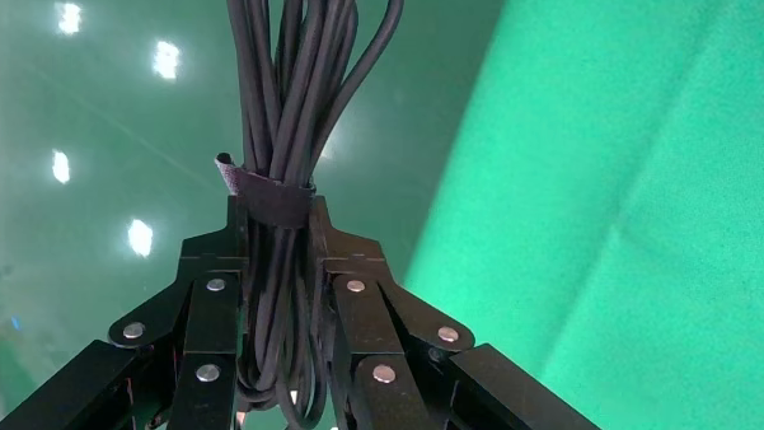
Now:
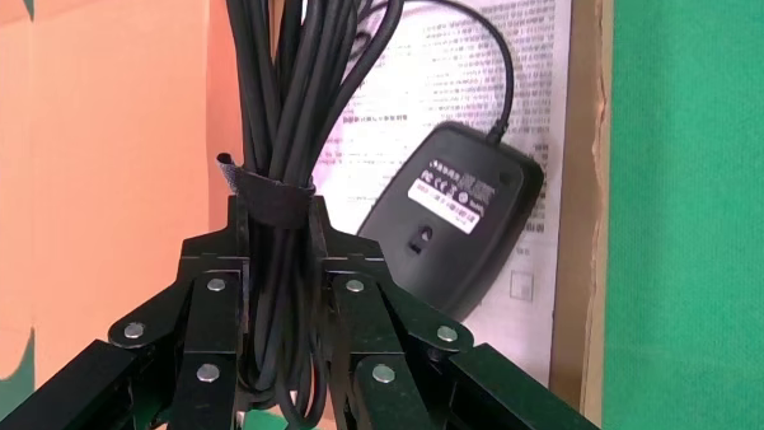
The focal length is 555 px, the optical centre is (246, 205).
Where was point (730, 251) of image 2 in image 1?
out of view
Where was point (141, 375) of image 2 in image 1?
on the gripper
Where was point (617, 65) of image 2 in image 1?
out of view
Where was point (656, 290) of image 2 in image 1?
out of view
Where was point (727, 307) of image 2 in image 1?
out of view
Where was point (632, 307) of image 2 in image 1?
out of view
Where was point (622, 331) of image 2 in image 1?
out of view
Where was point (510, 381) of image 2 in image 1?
on the gripper
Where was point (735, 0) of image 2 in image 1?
out of view
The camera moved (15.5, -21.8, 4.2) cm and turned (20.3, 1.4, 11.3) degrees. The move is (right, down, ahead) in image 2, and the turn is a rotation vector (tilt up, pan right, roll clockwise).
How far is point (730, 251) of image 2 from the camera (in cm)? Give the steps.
Same point in image 1: out of view, so can't triangulate
Depth ≈ 18.8 cm
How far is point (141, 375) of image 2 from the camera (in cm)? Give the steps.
Same point in image 1: it moves with the camera, so can't triangulate
Depth ≈ 10.3 cm
